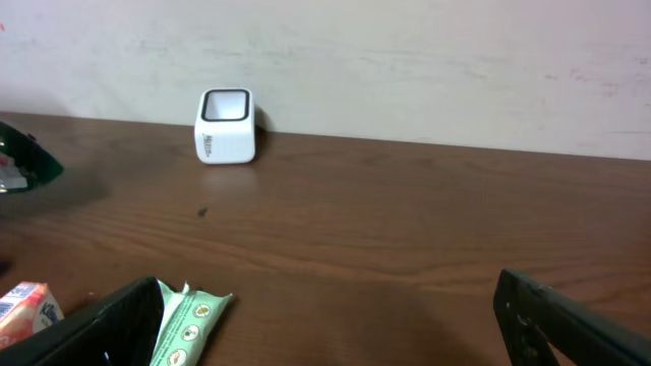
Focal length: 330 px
To open up the sideways distance to the white barcode scanner, should the arm shift right or left as seen by the wrist camera? Answer: Right.
Reading the camera's view from left to right, is the gripper reached after the mint packet located at (193, 310)? Answer: Yes.
If objects were handed over in order from the top of the image to the bottom, which of the white barcode scanner or the mint packet located at (193, 310) would be handed over last? Answer: The mint packet.
If depth is the z coordinate along the optical axis, pointing away from the lens, is the depth of the mint packet located at (193, 310) lower than that of the white barcode scanner? Answer: Yes.
